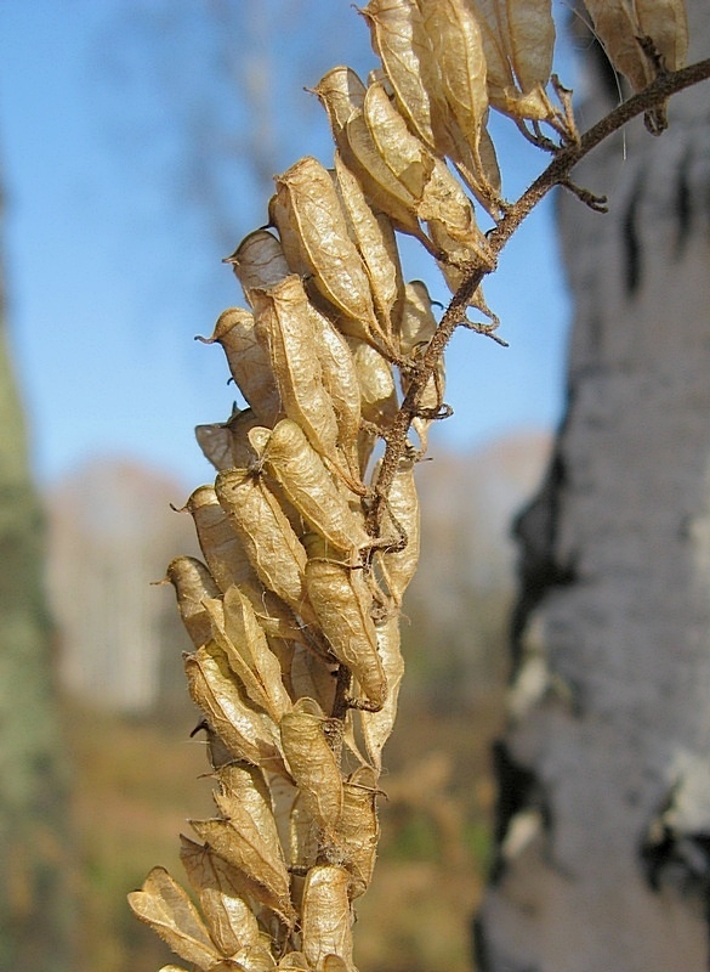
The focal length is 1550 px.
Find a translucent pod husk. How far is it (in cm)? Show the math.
Position in the image: (374, 247)
Edge pixels: (338, 152), (391, 339)
Size in the image = √((391 − 338)² + (339 − 152)²) = 194 px
Actual size ≈ 1.5 cm
Distance from the camera = focal length × actual size / size in the image = 1550 × 1.5 / 194 = 12.0 cm
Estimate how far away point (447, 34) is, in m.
0.116
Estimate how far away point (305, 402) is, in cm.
11.5
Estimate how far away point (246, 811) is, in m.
0.117
